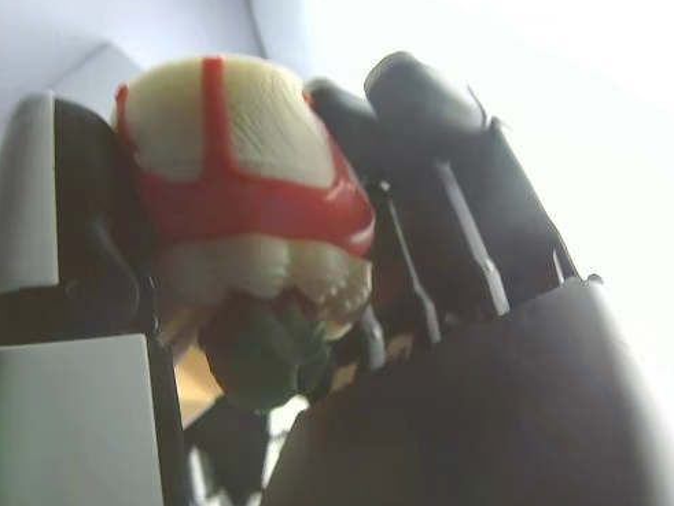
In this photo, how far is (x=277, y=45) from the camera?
391 millimetres

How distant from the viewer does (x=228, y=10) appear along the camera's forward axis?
1.198 feet

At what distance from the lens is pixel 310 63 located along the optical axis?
0.385m

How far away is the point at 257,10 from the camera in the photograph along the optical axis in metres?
0.373

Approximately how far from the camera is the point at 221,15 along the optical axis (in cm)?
36.3

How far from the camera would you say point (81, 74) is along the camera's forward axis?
0.979 ft

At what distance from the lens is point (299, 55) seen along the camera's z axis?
383 mm

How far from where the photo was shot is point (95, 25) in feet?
0.971

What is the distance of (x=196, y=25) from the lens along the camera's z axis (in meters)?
0.351
